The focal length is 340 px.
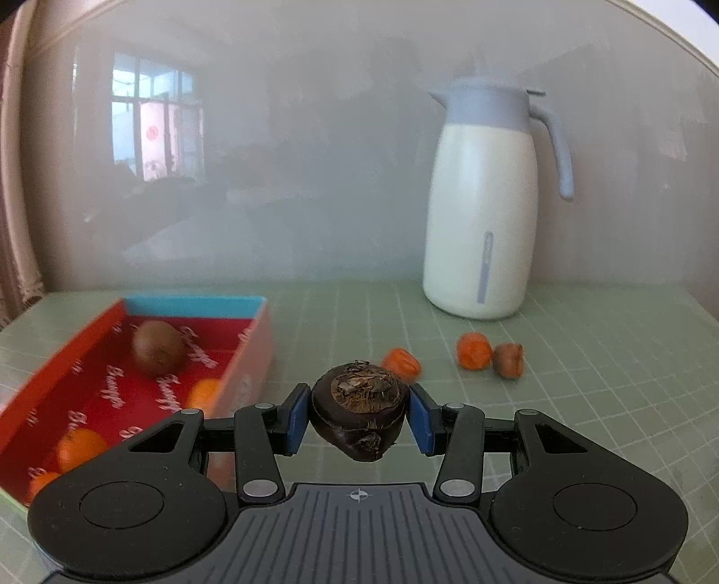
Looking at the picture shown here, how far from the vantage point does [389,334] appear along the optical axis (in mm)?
334

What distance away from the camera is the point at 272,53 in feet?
1.102

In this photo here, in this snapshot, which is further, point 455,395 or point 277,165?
point 277,165

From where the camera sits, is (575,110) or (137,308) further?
(575,110)

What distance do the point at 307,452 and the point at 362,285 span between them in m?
0.272

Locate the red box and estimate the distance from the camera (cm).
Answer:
(135, 373), 26.0 cm

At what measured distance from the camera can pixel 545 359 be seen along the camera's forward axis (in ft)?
0.936

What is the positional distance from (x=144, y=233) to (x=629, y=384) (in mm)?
660

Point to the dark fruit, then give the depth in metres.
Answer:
[361, 409], 0.115 metres

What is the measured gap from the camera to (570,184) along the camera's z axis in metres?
0.299

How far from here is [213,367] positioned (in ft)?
0.910

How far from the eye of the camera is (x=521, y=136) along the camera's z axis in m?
0.279

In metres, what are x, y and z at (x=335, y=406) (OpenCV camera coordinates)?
(-0.009, 0.034, 0.117)

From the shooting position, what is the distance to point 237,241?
1.476 ft

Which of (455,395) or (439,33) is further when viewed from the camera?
(439,33)

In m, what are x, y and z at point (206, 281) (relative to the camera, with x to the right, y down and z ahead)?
(-0.234, -0.045, 0.476)

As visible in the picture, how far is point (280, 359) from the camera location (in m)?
0.297

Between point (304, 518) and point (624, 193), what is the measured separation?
23.67 inches

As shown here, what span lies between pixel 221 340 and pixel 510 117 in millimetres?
357
